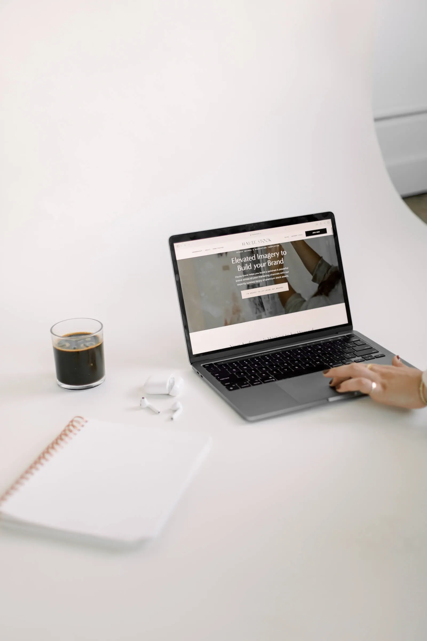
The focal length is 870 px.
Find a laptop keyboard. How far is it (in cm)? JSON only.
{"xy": [291, 362], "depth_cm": 138.1}
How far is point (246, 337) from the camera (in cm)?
142.0
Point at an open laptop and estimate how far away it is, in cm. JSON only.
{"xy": [269, 313], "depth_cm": 143.5}
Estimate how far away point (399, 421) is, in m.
1.250
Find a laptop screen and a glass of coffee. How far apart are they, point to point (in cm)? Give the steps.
Laptop screen: pixel (260, 284), depth ≈ 143.3 cm
Glass of coffee: pixel (79, 353), depth ≈ 132.0 cm
Gap in the image plane ≈ 30.1 cm
Depth gap = 143.3 - 132.0 = 11.3 cm
Total distance = √(gap in the image plane² + depth gap²) = √(30.1² + 11.3²) = 32.2 cm
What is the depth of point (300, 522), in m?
1.075
